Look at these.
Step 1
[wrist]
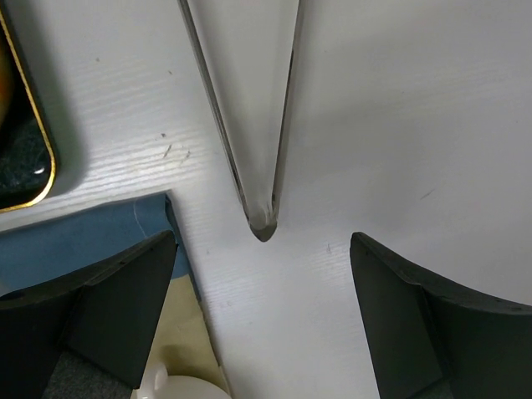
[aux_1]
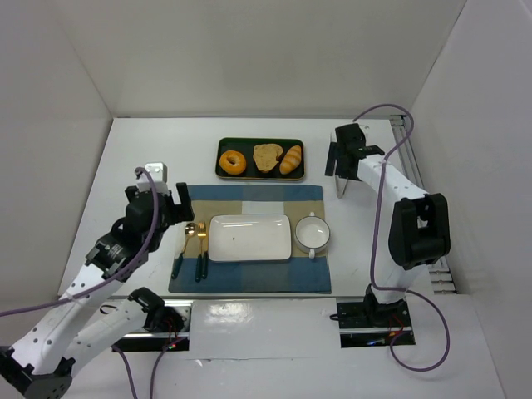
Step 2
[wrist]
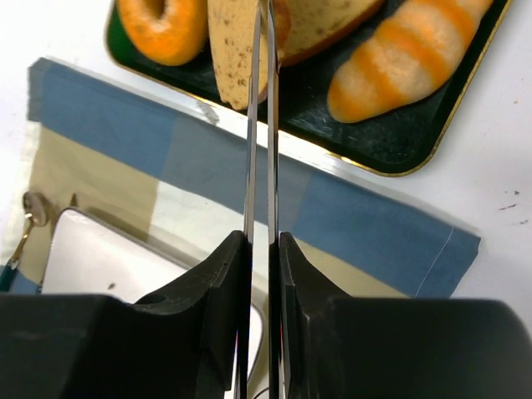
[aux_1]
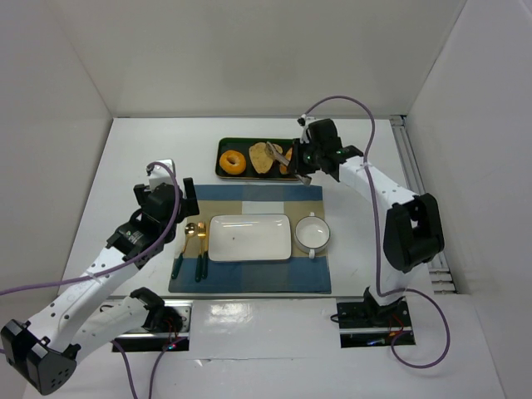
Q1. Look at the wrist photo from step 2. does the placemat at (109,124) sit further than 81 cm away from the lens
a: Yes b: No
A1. b: No

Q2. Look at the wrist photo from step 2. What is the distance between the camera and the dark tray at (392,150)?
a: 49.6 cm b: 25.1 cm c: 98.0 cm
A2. b: 25.1 cm

